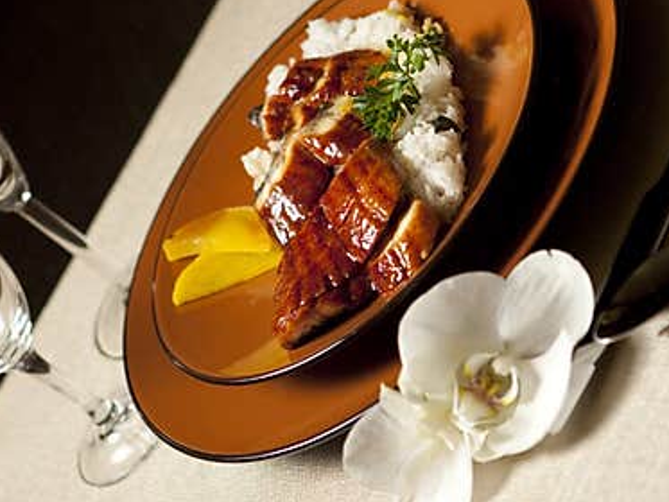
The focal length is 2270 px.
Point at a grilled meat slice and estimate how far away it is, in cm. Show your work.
Position in the image: (316, 282)
Endpoints: (296, 345), (323, 214)
Size in the image = sqrt((323 - 296)^2 + (345 - 214)^2) = 134 px
Actual size: about 5.5 cm
Depth = focal length * actual size / size in the image = 2270 * 5.5 / 134 = 93.2 cm
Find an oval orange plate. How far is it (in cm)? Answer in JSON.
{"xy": [479, 242], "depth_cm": 91.6}
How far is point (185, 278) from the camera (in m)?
1.018
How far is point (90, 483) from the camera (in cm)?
104.9
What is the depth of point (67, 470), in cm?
107.1
